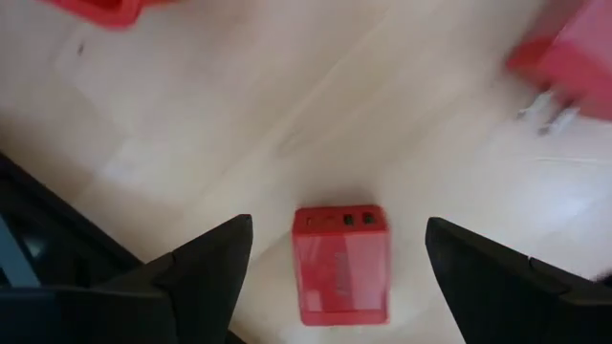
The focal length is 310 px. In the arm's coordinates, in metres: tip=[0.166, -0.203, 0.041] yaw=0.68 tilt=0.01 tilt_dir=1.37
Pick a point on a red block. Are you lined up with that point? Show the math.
Red block: at (340, 233)
Spot straight below the gripper: (327, 177)
Error right in the image ~ 0.005 m
Error up in the image ~ -0.018 m
Image right, in the arm's axes = (cos(yaw), sin(yaw)) = (cos(0.68), sin(0.68)) = (0.778, 0.629)
Image up, in the arm's axes = (-sin(yaw), cos(yaw)) = (-0.629, 0.778)
Move = error right * image right + error up * image up = 0.005 * (0.778, 0.629) + (-0.018) * (-0.629, 0.778) = (0.015, -0.011) m
Target = tip + move = (0.166, -0.203) + (0.015, -0.011) = (0.181, -0.214) m
Distance to move = sqrt(0.015**2 + (-0.011)**2) = 0.019 m
Lined up (within 0.02 m)? 0.019 < 0.02, so yes
